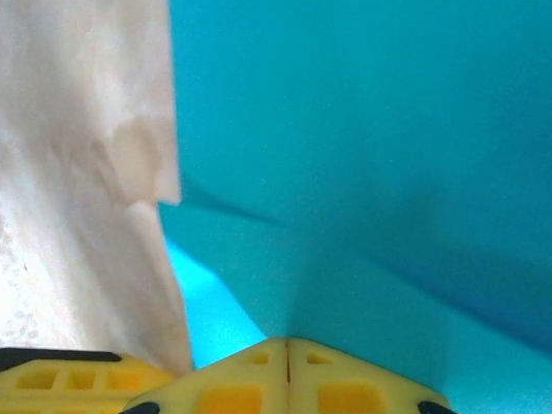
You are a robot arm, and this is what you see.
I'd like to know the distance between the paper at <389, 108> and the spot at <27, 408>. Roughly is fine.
12 cm
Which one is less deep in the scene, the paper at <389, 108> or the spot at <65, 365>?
the paper at <389, 108>
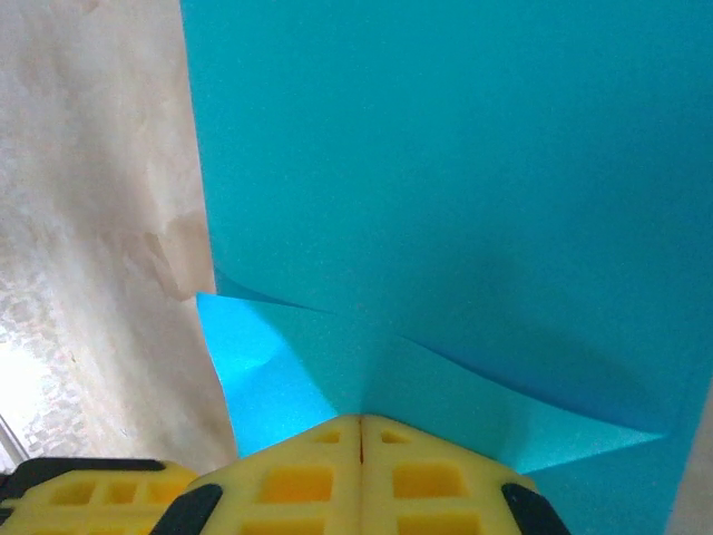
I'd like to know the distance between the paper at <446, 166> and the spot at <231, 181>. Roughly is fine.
5 cm
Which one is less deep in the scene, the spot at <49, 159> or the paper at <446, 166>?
the paper at <446, 166>
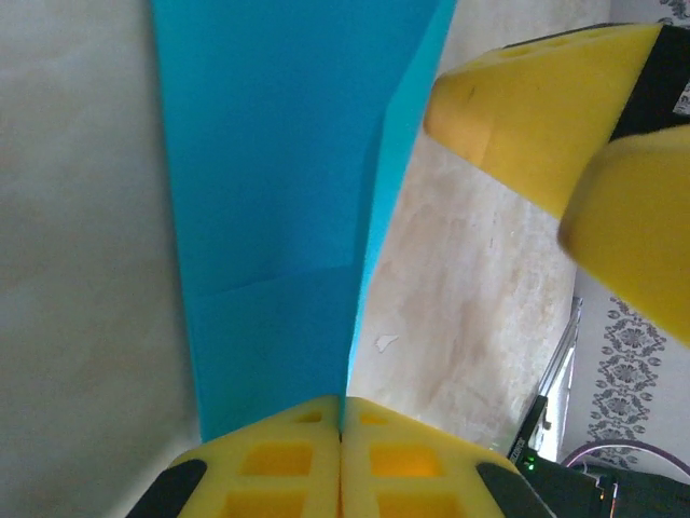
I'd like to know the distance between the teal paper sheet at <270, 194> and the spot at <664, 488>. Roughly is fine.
40 cm
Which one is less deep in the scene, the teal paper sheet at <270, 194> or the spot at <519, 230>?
the teal paper sheet at <270, 194>
